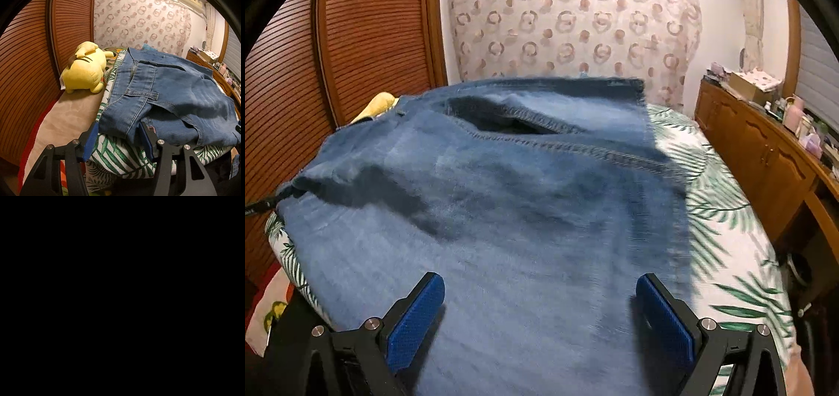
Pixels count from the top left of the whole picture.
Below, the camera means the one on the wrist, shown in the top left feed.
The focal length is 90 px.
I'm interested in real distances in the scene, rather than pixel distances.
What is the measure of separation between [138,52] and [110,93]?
10.83 inches

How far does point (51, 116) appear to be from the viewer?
370mm

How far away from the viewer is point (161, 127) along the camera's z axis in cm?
11.3

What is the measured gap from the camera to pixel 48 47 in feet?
1.24

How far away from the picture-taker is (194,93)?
159 millimetres

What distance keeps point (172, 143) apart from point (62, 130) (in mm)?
391

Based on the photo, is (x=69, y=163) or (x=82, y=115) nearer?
(x=69, y=163)

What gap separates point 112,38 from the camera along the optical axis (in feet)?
5.30

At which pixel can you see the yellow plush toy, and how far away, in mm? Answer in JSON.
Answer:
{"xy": [84, 71], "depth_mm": 383}

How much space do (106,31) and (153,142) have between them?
2072 mm

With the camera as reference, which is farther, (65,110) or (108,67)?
(108,67)

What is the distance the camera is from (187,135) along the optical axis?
3.96 inches

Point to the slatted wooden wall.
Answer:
(27,60)

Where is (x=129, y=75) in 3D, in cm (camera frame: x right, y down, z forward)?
(2.5, -5.7, 19.7)

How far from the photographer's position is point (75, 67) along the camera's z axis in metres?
0.37

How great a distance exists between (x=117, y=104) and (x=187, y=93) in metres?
0.15

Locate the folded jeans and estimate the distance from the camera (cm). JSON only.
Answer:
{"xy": [165, 93], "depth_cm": 14.5}

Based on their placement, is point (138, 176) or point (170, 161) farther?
point (138, 176)

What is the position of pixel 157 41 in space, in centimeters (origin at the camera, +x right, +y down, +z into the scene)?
(83.9, -125.6, 153.9)

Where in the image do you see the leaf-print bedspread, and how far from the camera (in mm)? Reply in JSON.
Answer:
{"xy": [120, 156], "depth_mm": 98}

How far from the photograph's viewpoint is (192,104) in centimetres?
12.7
